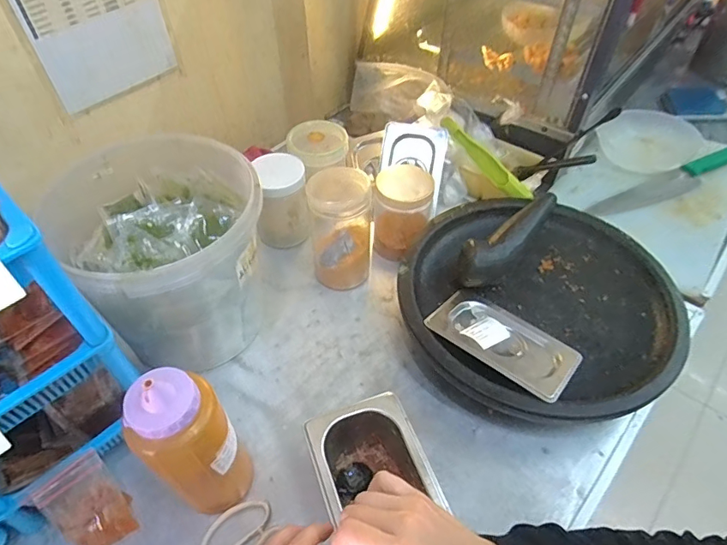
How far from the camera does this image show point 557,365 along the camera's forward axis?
0.60 meters

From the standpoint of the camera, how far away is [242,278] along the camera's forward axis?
57.9 centimetres

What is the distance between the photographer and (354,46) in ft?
3.45

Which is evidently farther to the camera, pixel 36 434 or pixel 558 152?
pixel 558 152

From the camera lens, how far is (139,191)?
0.64m

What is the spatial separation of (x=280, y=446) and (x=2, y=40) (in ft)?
2.15

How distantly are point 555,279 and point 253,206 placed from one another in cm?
45.9

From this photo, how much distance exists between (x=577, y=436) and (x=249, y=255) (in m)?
0.46

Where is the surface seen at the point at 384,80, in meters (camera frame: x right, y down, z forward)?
(0.040, -0.378, 0.962)

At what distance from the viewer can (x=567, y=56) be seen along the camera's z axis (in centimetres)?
81.2

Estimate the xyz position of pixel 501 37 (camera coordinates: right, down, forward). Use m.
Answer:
(0.238, -0.405, 0.850)

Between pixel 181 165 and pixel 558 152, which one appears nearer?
pixel 181 165

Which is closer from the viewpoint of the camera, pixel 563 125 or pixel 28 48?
pixel 28 48

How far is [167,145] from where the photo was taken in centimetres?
61.5

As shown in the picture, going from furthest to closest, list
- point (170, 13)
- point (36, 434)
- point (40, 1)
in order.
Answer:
point (170, 13), point (40, 1), point (36, 434)

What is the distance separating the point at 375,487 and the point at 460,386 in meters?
0.26

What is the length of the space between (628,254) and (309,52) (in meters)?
0.69

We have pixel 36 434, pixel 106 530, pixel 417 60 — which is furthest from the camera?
pixel 417 60

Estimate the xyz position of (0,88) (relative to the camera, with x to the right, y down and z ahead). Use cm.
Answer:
(-50.8, -25.6, 65.4)

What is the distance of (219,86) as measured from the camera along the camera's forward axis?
0.94m

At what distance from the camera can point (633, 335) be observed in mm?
644

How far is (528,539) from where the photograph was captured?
1.131ft

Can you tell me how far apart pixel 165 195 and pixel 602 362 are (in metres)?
0.62
